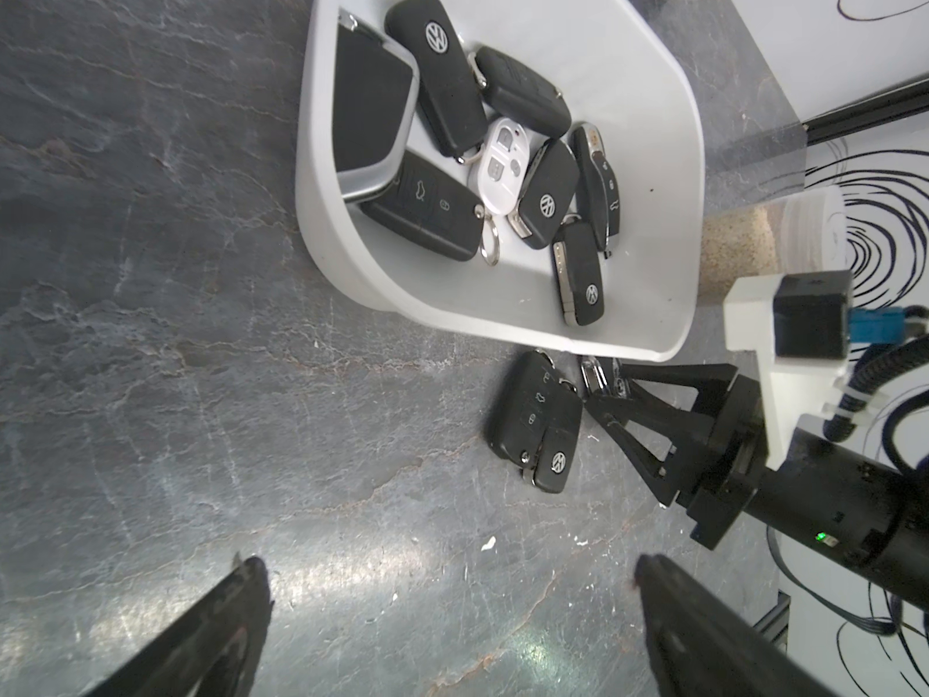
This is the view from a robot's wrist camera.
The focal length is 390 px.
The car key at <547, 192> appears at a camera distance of 24 centimetres.
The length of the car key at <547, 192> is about 7 centimetres.
